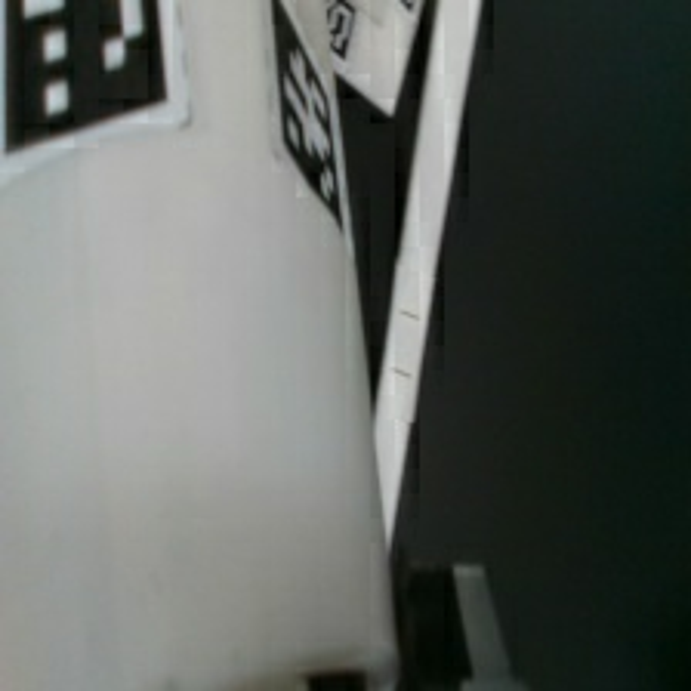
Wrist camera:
What's the distance to the spot at x=544, y=535 from the camera position (meters)? 0.323 m
what depth is the spot at x=522, y=522 at
In meters, please. 0.323 m
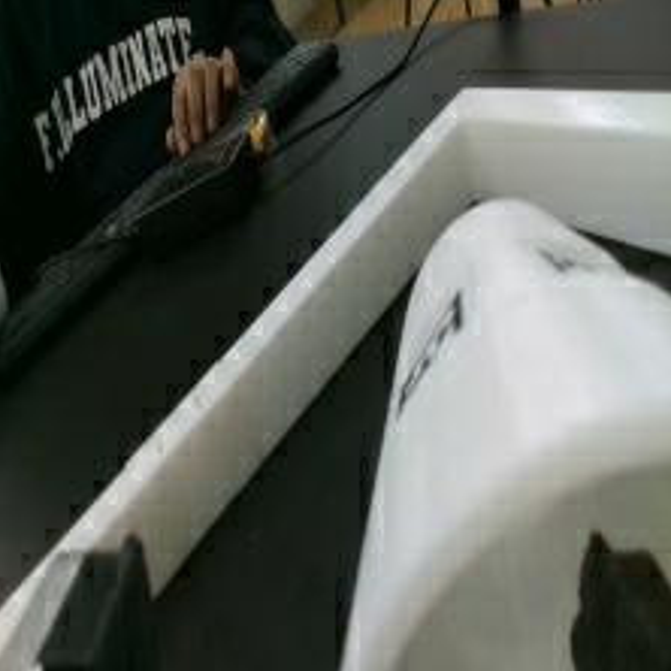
What's the distance to the spot at x=207, y=406 from the camera position (meters)? 0.225 m
what depth is the spot at x=131, y=270 at
In meters, please. 0.532 m
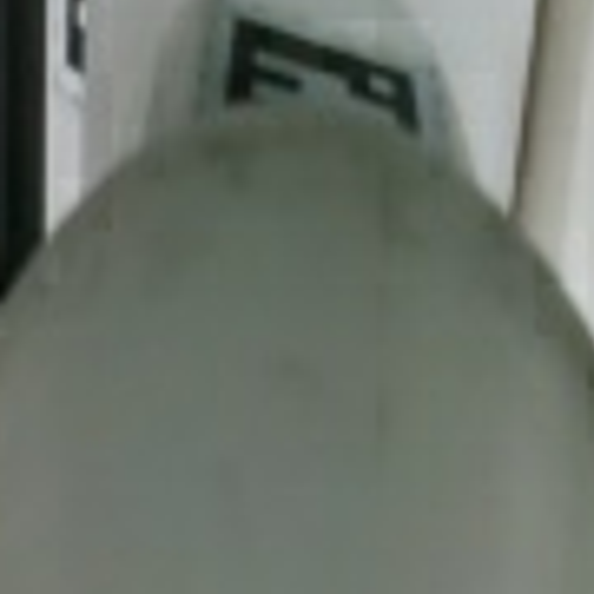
What's the distance to the spot at x=333, y=23 from the camera position (meters)? 0.123 m
what depth is the spot at x=425, y=577 at
In meters, please. 0.069 m
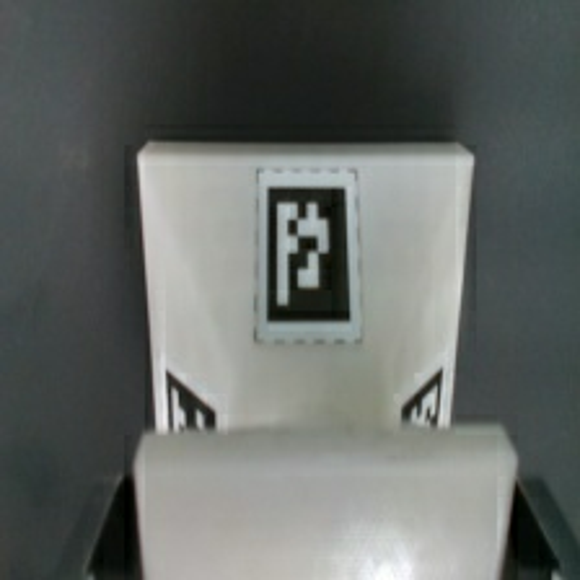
What's the distance to the spot at x=91, y=133 from the camera position (meters)? 0.112 m
what depth is the spot at x=306, y=78 at
In meters, please. 0.111 m
